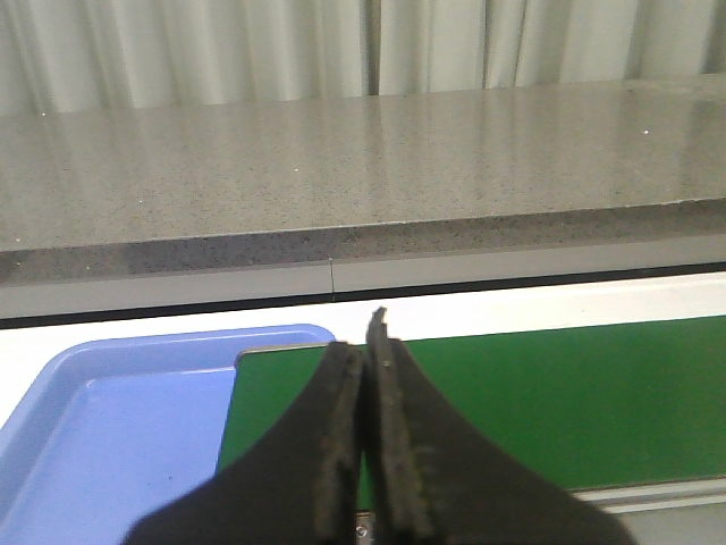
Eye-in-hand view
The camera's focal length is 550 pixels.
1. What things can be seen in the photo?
A dark gripper, a shallow blue tray, a flat green surface like a conveyor belt, a speckled stone slab and a pale ridged backdrop are in view.
2. Could you figure out which of the spot at pixel (104, 410) and the spot at pixel (50, 59) is farther away?
spot at pixel (50, 59)
3. Who's closer to the camera, the spot at pixel (402, 33) or the spot at pixel (479, 167)?
spot at pixel (479, 167)
4. For this image, determine the depth of the blue tray at (112, 409). I need it in cm. A rough figure will do. Just the number.
49
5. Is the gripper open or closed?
The gripper looks closed, with its dark fingers together.
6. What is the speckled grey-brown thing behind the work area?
It is a slab with a polished stone look, like a granite countertop.
